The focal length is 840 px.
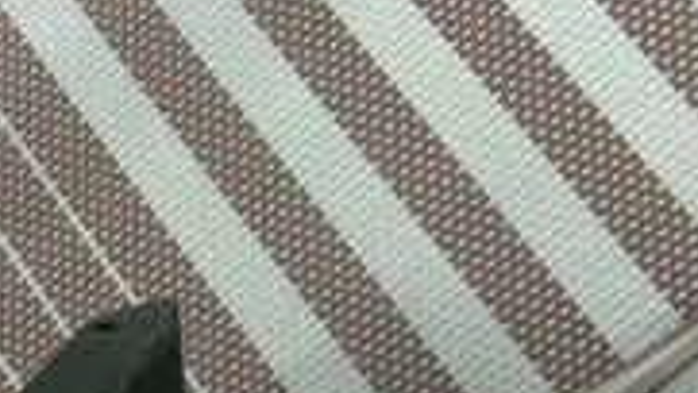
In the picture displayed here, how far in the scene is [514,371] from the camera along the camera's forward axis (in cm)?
12.9

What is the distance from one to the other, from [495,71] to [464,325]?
0.137ft

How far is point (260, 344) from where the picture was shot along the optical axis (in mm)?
136

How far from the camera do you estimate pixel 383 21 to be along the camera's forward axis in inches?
5.64

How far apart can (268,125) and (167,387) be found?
62 millimetres

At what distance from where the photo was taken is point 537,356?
129mm

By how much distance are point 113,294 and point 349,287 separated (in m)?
0.040

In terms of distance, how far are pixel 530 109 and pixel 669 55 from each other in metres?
0.023

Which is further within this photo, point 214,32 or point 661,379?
point 214,32

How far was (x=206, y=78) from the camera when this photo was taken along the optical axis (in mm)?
147

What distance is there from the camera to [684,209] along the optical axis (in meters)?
0.129

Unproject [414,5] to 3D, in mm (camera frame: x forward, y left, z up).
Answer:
(143, -11, 31)

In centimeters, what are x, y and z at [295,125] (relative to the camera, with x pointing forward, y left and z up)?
(14.2, 0.9, 1.2)

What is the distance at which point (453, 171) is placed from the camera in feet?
0.448

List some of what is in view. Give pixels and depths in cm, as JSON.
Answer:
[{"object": "striped placemat", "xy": [202, 194], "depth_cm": 14.3}, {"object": "fork", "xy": [642, 383], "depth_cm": 12.4}]

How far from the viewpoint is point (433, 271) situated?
0.134m
